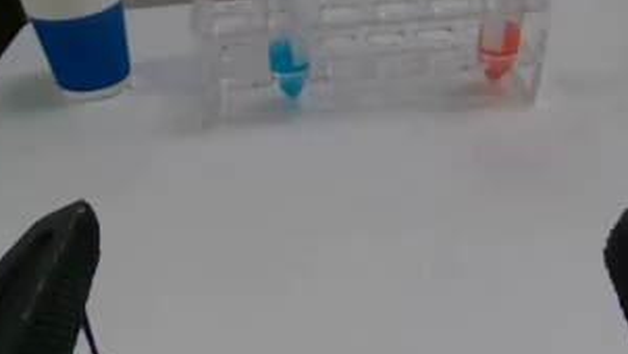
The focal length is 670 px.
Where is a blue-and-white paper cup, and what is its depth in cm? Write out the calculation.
Pixel: (82, 42)
Edges: (37, 31), (124, 22)
Size in the image = sqrt((124 - 37)^2 + (31 - 22)^2) = 87 px
Physical size: about 6.3 cm
Distance = focal length * physical size / size in the image = 670 * 6.3 / 87 = 48.5 cm
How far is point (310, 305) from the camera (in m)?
0.342
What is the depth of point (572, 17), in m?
0.578
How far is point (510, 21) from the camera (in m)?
0.450
